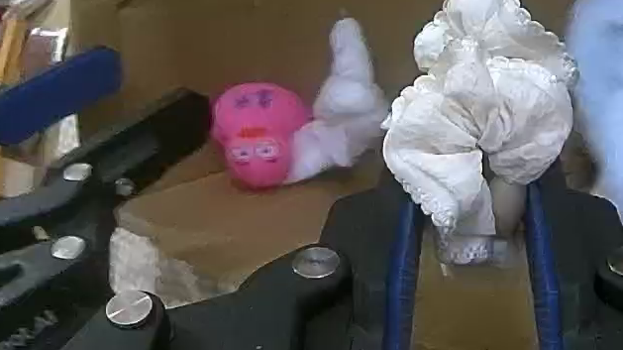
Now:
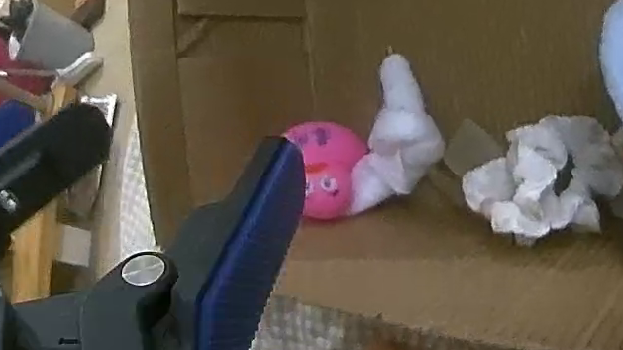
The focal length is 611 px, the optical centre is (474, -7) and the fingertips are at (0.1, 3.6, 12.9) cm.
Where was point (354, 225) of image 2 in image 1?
[286, 195]
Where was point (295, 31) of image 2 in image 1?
out of view
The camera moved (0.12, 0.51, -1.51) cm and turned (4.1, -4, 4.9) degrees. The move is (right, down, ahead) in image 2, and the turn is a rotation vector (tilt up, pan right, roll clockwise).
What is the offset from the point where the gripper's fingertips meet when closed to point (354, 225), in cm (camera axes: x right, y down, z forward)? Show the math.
Same point in image 1: (286, 195)
Lens distortion: significant, but it mostly cancels in the depth
Without the rotation = (286, 195) rotated by (-4.1, 4, -4.9) degrees = (347, 254)
Parallax in y = 254 - 225 = 29 px
Pixels from centre = 254 - (-7) = 261 px
Depth = (focal length · move down - pixels from centre · move ahead) / parallax = (611 · 0.51 - 261 · (-1.51)) / 29 = (311.61 - (-394.11)) / 29 = 705.72 / 29 = 24.3 cm
Right of the camera ≈ -5.1 cm
Down from the camera ≈ 9.9 cm
From the fingertips = (right, down, depth) - fingertips = (-5.1, 9.9, 24.3) - (0.1, 3.6, 12.9) = (-5.2, 6.3, 11.4) cm
Is that point where the fingertips would close? no
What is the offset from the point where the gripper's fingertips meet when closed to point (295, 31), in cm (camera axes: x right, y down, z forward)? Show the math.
Same point in image 1: out of view, so can't triangulate
Depth ≈ 30.4 cm
Right of the camera ≈ -9.2 cm
Down from the camera ≈ 1.9 cm
From the fingertips = (right, down, depth) - fingertips = (-9.2, 1.9, 30.4) - (0.1, 3.6, 12.9) = (-9.3, -1.7, 17.5) cm
Is that point where the fingertips would close? no
